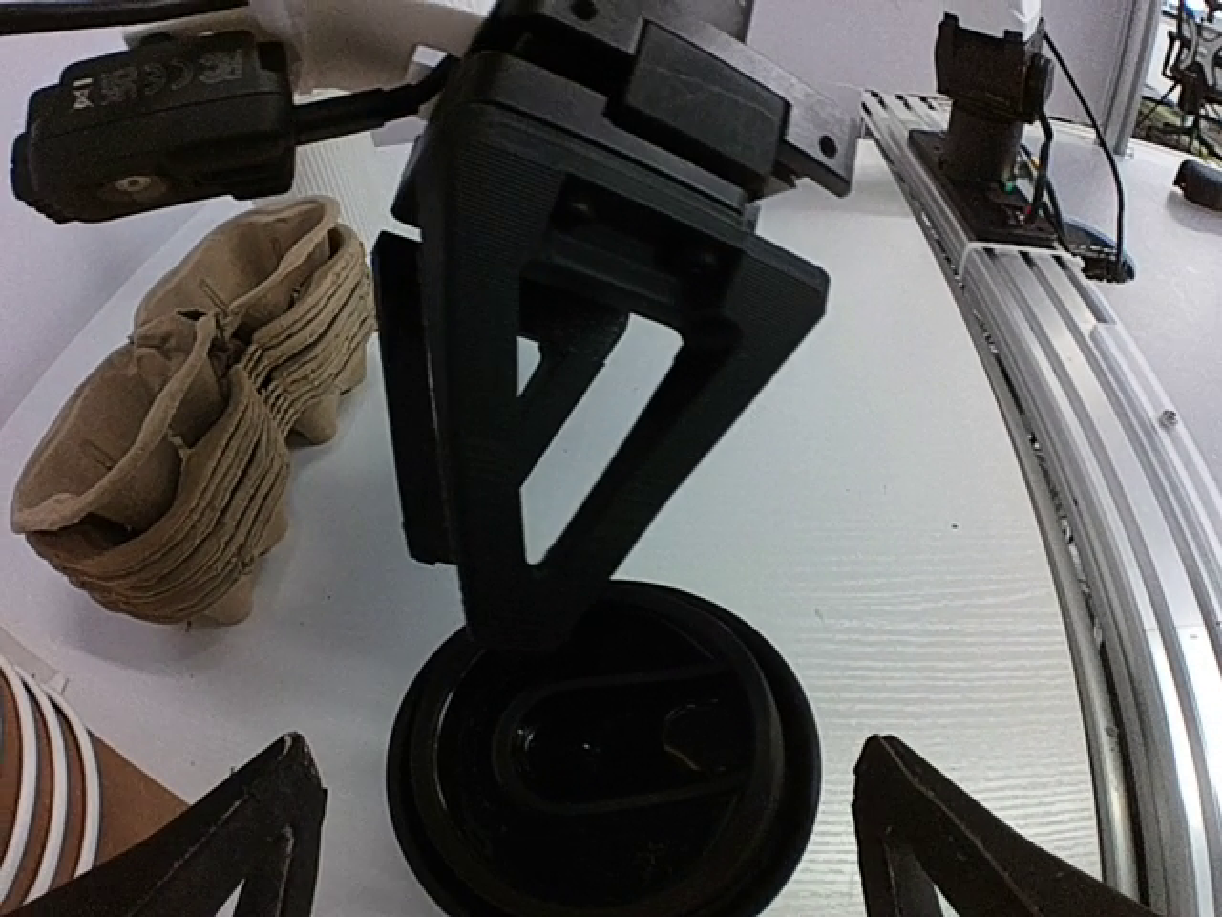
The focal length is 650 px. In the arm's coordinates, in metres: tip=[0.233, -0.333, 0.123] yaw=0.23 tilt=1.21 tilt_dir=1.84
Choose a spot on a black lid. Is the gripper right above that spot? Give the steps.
Black lid: at (634, 812)
Where the gripper would land: (604, 812)
Gap right in the image ≈ 0.005 m
Gap up in the image ≈ 0.000 m
Image right, in the arm's axes = (cos(yaw), sin(yaw)) = (cos(0.23), sin(0.23)) = (0.974, 0.228)
Image up, in the arm's axes = (-sin(yaw), cos(yaw)) = (-0.228, 0.974)
Move = gap right × image right + gap up × image up = 0.005 × (0.974, 0.228) + 0.000 × (-0.228, 0.974) = (0.005, 0.001) m
Goal = tip + move = (0.233, -0.333) + (0.005, 0.001) = (0.238, -0.332) m
Distance to move = √(0.005² + 0.001²) = 0.005 m
Lined up (within 0.02 m)? 0.005 < 0.02, so yes
